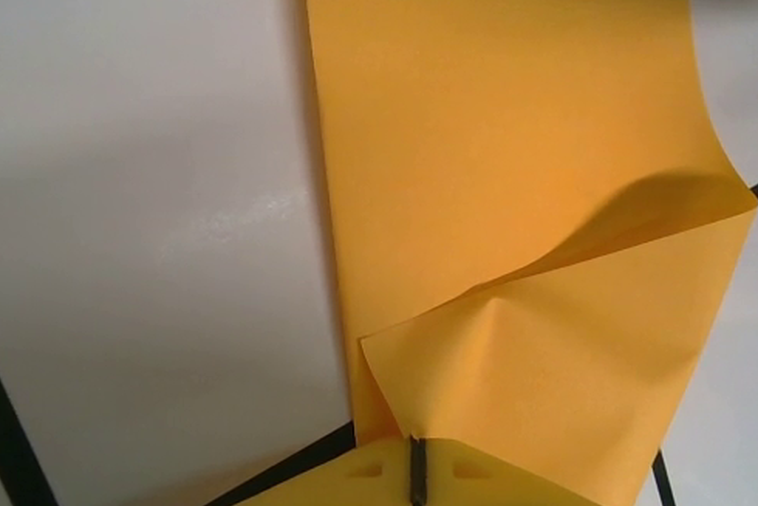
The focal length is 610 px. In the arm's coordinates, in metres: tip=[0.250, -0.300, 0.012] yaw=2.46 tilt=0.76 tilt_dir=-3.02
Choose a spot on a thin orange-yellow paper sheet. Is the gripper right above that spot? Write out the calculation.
Thin orange-yellow paper sheet: pixel (542, 208)
Going straight down, the gripper lands at: (406, 463)
Error right in the image: about 0.028 m
Error up in the image: about 0.042 m
Image right, in the arm's axes = (cos(yaw), sin(yaw)) = (cos(2.46), sin(2.46)) = (-0.777, 0.630)
Image up, in the arm's axes = (-sin(yaw), cos(yaw)) = (-0.630, -0.777)
Move = error right * image right + error up * image up = 0.028 * (-0.777, 0.630) + 0.042 * (-0.630, -0.777) = (-0.048, -0.015) m
Goal = tip + move = (0.250, -0.300) + (-0.048, -0.015) = (0.202, -0.315) m
Length of the move = sqrt((-0.048)^2 + (-0.015)^2) = 0.050 m
Lined up (within 0.02 m)? 0.050 >= 0.02, so no
